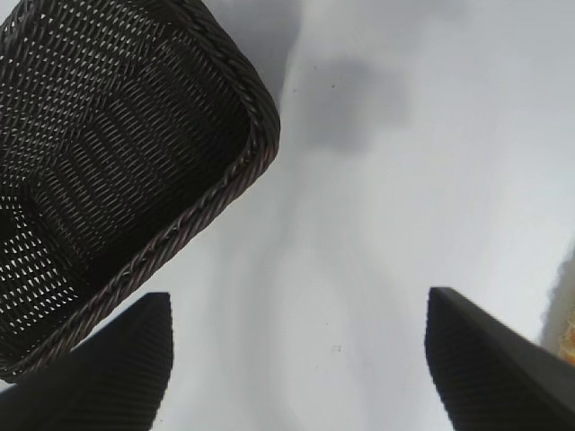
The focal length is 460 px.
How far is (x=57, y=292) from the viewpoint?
35.2 centimetres

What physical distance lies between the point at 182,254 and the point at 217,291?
0.129 feet

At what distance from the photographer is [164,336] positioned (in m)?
0.114

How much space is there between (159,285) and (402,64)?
0.780 feet

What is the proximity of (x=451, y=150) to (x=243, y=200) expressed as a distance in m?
0.147

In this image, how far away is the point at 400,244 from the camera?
30.4 centimetres

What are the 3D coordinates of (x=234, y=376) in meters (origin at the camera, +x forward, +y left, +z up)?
(0.334, 0.040, -0.124)

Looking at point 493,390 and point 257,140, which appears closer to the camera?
point 493,390

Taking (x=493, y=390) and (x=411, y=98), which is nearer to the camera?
(x=493, y=390)

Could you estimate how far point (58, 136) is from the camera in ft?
1.132

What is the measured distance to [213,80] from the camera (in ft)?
1.118

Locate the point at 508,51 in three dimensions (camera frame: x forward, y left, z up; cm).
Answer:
(28.8, -13.5, 9.5)

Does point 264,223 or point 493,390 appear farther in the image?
point 264,223

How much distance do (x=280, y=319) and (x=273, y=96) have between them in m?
0.159

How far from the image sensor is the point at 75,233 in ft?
1.216

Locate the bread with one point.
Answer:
(566, 334)

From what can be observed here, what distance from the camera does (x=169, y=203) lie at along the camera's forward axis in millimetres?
351

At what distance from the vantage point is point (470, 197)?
0.292 metres
